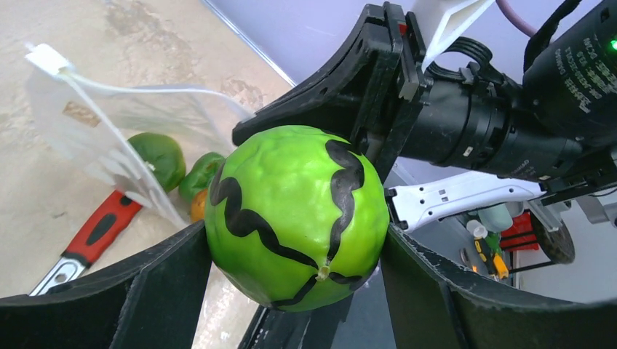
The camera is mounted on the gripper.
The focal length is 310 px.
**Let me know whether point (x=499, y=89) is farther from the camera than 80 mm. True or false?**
true

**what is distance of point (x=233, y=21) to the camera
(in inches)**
Close to 25.8 in.

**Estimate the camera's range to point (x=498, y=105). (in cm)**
It's roughly 17.2 cm from the lens.

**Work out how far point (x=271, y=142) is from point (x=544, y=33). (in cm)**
Estimated: 16.3 cm.

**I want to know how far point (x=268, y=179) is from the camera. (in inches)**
I'd estimate 4.2 in.

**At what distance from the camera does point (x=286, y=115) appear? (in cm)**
Close to 19.4 cm.

